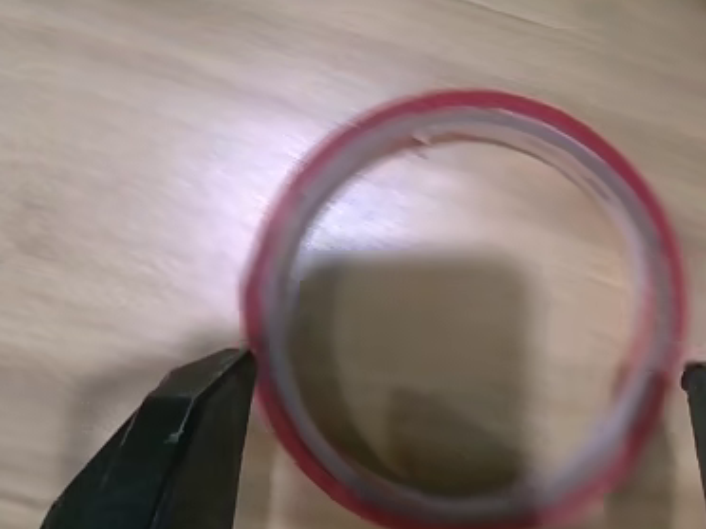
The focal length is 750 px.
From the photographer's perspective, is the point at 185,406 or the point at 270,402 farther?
the point at 270,402

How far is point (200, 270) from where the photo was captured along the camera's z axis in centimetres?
16.1

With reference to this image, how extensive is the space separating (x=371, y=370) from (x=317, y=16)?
0.248 feet

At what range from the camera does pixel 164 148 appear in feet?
0.529

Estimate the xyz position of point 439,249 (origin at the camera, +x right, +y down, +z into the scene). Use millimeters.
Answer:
(19, -3, 165)

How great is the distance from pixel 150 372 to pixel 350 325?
43 mm

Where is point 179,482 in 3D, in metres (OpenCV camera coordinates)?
(-0.021, 0.026, 0.089)

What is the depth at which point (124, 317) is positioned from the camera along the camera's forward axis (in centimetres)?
15.9

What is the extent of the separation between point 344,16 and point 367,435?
89mm

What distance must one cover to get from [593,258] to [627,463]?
0.047 metres

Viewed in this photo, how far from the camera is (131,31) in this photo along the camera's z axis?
6.37 inches

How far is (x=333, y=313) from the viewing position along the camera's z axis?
164 mm

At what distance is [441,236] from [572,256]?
3.0 cm

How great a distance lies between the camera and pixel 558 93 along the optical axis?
0.166 metres

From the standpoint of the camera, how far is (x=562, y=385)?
0.164m

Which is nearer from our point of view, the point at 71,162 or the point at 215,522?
the point at 215,522

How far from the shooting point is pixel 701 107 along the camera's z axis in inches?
6.61

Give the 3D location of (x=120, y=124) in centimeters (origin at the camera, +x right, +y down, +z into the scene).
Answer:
(-4.7, -2.8, 16.1)

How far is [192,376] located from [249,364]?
1.7 centimetres

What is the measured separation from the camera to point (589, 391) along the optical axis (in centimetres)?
16.4

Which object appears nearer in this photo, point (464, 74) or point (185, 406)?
point (185, 406)
